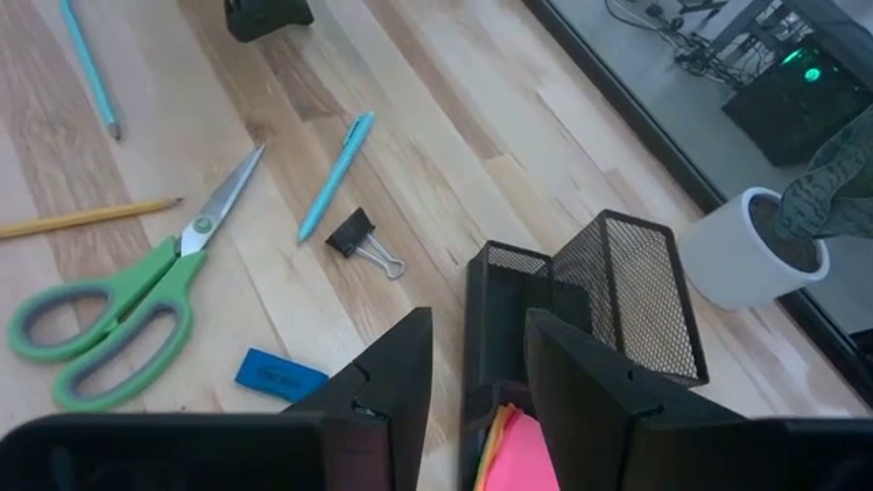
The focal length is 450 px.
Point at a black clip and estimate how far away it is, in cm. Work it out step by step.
Position in the image: (347, 239)
Endpoints: (343, 224), (396, 278)
Size in the image = √((396 - 343)² + (278 - 224)²) = 76 px
Real size ≈ 5.3 cm
Distance from the camera = focal length · real size / size in the image = 450 · 5.3 / 76 = 31.4 cm
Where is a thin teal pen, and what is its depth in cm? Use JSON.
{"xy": [104, 104], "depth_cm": 30.1}
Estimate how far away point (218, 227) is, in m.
0.290
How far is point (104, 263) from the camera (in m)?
0.257
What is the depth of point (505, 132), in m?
0.434
